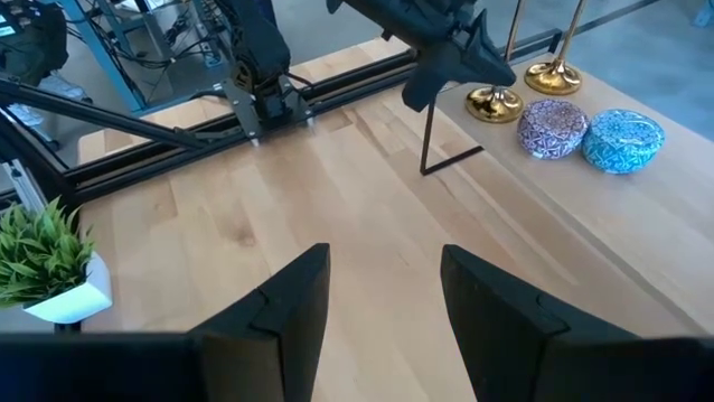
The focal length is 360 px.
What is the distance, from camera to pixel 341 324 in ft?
1.407

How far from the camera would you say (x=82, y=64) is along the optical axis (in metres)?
2.478

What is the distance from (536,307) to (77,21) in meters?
1.884

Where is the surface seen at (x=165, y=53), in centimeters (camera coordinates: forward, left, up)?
(219.4, 117.0, 90.1)

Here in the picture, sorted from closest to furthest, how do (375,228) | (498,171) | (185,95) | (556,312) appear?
(556,312), (375,228), (498,171), (185,95)

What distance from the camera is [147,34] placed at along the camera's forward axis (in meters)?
2.388

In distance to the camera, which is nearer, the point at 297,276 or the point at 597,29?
the point at 297,276

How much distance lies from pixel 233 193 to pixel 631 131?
513mm

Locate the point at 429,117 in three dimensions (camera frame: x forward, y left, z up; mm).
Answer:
(486, -96, 112)

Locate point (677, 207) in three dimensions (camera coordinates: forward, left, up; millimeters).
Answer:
(327, -289, -6)

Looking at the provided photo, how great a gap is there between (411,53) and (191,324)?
64.7 centimetres

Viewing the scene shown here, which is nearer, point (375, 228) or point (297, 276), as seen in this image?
point (297, 276)

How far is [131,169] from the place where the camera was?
0.594m

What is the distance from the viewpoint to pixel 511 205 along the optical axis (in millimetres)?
524

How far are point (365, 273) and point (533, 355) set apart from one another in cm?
41.2

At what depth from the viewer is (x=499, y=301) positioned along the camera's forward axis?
0.073 meters

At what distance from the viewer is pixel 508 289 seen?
3.02 inches

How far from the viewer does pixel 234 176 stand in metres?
0.598

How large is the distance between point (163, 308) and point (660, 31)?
3.213m

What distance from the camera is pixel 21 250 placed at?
36.5 cm

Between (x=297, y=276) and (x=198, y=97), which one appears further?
(x=198, y=97)

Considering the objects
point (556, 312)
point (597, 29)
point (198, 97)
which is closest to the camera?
point (556, 312)

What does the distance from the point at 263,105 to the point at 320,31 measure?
2.269m
